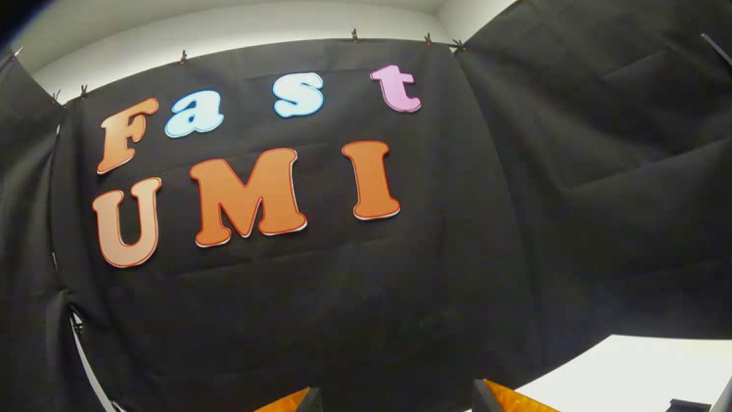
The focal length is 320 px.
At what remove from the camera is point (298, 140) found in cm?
117.7

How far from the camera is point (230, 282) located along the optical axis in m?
1.014

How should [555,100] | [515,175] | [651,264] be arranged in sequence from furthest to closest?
[515,175]
[555,100]
[651,264]

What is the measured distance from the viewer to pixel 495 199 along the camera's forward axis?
4.222ft

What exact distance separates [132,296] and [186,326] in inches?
10.69

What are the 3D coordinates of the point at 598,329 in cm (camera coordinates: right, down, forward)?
(87.7, 49.8, 85.7)

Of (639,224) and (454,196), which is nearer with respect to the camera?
(639,224)

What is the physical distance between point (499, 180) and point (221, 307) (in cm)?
127.7

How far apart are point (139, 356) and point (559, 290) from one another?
177.9cm

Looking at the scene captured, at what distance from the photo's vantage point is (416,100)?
1357 mm

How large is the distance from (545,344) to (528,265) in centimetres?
43.5

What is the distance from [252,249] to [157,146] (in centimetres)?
65.2

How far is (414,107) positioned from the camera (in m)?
1.342

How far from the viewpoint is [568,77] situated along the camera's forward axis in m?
0.933

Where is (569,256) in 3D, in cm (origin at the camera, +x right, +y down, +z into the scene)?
(78.6, 19.9, 102.7)

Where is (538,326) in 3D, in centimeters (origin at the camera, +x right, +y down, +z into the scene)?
(77.5, 59.7, 115.9)

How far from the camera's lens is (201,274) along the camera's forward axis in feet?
3.263

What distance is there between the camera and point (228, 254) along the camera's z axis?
3.375 ft

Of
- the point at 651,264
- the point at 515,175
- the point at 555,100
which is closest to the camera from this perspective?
the point at 651,264

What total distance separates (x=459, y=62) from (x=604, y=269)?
1.370 meters

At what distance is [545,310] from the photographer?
113.4 centimetres

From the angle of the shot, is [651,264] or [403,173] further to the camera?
[403,173]

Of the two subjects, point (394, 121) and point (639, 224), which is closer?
point (639, 224)
